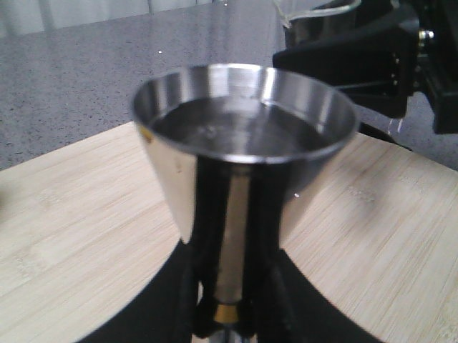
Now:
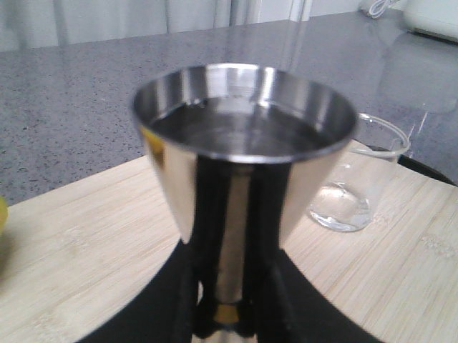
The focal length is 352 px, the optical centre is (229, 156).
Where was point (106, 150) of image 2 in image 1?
[84, 125]
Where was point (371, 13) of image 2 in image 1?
out of view
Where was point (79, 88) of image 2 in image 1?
[61, 71]
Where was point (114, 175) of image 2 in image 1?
[86, 145]
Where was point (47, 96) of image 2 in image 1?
[32, 79]
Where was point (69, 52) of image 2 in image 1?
[54, 37]
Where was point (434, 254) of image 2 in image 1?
[358, 199]
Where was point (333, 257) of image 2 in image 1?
hidden
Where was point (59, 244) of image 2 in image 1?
[36, 201]
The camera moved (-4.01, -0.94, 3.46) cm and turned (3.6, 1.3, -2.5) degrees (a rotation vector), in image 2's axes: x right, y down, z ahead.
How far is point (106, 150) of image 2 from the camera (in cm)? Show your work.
Match in image 1: (84, 125)
Lens distortion: small
Without the rotation = (84, 125) rotated by (-3.6, -1.3, 2.5) degrees = (76, 141)
Shift in x = 76 - 106 = -30 px
Pixels from centre = 76 - 229 = -153 px
Depth = (focal length · move right - pixels from centre · move ahead) / shift = (352 · (-4.01) - (-153) · 3.46) / (-30) = (-1411.52 - (-529.38)) / (-30) = -882.14 / (-30) = 29.4 cm
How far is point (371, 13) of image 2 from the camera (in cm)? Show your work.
Match in image 1: out of view, so can't triangulate
Estimated depth ≈ 103.7 cm
